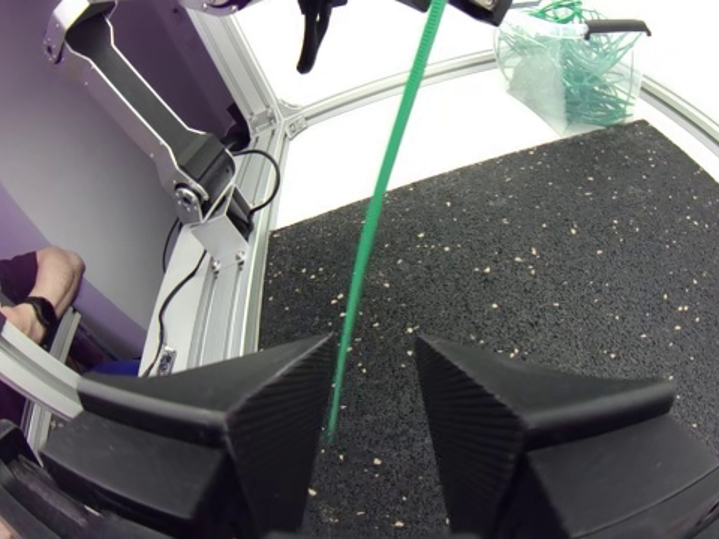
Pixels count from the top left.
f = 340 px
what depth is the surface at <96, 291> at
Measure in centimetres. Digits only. 113.8
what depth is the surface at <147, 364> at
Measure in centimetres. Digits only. 40.2
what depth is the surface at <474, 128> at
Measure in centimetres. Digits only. 47.5
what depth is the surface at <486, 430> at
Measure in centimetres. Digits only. 4.9
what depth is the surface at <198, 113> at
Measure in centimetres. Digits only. 214.6
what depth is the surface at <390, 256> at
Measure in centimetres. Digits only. 35.4
